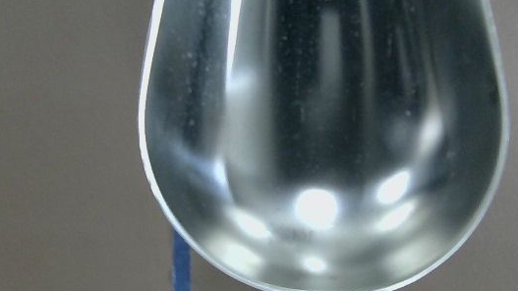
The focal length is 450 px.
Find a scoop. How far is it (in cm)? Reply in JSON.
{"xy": [322, 114], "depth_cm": 14.5}
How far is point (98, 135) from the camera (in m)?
0.25
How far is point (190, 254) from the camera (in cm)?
25.2
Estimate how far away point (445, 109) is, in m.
0.14
